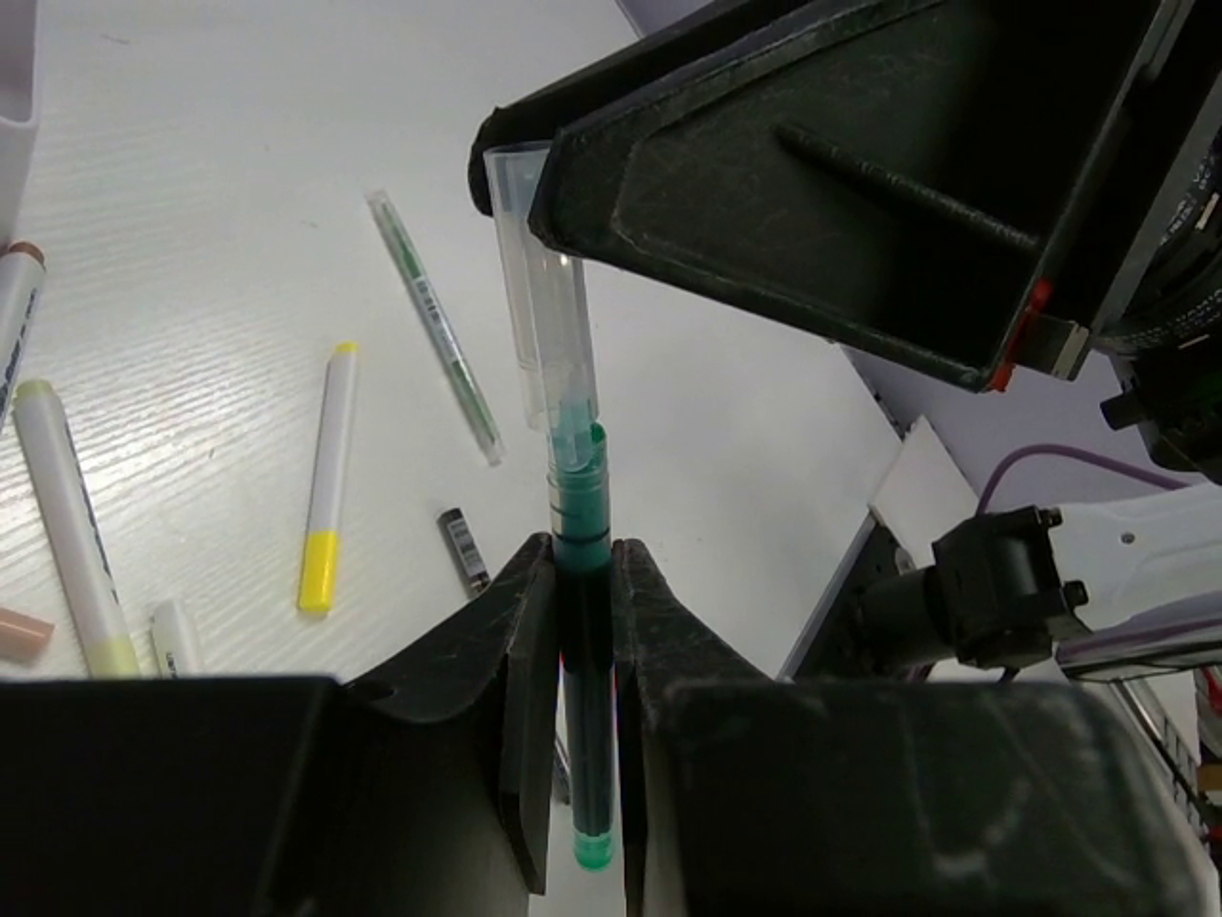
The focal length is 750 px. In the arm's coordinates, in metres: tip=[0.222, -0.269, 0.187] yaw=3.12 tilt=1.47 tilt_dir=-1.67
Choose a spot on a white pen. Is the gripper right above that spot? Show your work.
White pen: at (41, 415)
Spot straight below the gripper: (287, 718)
Gap right in the picture ≈ -0.105 m
Gap up in the picture ≈ 0.083 m
Picture right, in the arm's axes = (cos(yaw), sin(yaw)) = (cos(3.12), sin(3.12)) = (-1.000, 0.022)
Picture up, in the arm's axes = (-sin(yaw), cos(yaw)) = (-0.022, -1.000)
Move = gap right · picture right + gap up · picture up = -0.105 · (-1.000, 0.022) + 0.083 · (-0.022, -1.000) = (0.103, -0.085) m
Target = tip + move = (0.222, -0.269) + (0.103, -0.085) = (0.325, -0.354) m
Length of the move = √(0.103² + (-0.085)²) = 0.134 m
Lined up (within 0.02 m)? 0.134 ≥ 0.02, so no
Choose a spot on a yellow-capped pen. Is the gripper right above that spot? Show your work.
Yellow-capped pen: at (319, 562)
Spot straight below the gripper: (287, 718)
Gap right in the picture ≈ -0.002 m
Gap up in the picture ≈ 0.057 m
Picture right, in the arm's axes = (cos(yaw), sin(yaw)) = (cos(3.12), sin(3.12)) = (-1.000, 0.022)
Picture up, in the arm's axes = (-sin(yaw), cos(yaw)) = (-0.022, -1.000)
Move = gap right · picture right + gap up · picture up = -0.002 · (-1.000, 0.022) + 0.057 · (-0.022, -1.000) = (0.001, -0.057) m
Target = tip + move = (0.222, -0.269) + (0.001, -0.057) = (0.223, -0.326) m
Length of the move = √(0.001² + (-0.057)²) = 0.057 m
Lined up (within 0.02 m)? 0.057 ≥ 0.02, so no
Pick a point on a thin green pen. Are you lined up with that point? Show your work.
Thin green pen: at (384, 211)
Spot straight below the gripper: (287, 718)
Gap right in the picture ≈ -0.011 m (as if seen from straight overhead; perspective puts the point's pixel right of the landing spot)
Gap up in the picture ≈ 0.255 m
Picture right, in the arm's axes = (cos(yaw), sin(yaw)) = (cos(3.12), sin(3.12)) = (-1.000, 0.022)
Picture up, in the arm's axes = (-sin(yaw), cos(yaw)) = (-0.022, -1.000)
Move = gap right · picture right + gap up · picture up = -0.011 · (-1.000, 0.022) + 0.255 · (-0.022, -1.000) = (0.005, -0.255) m
Target = tip + move = (0.222, -0.269) + (0.005, -0.255) = (0.227, -0.524) m
Length of the move = √(0.005² + (-0.255)²) = 0.255 m
Lined up (within 0.02 m)? 0.255 ≥ 0.02, so no
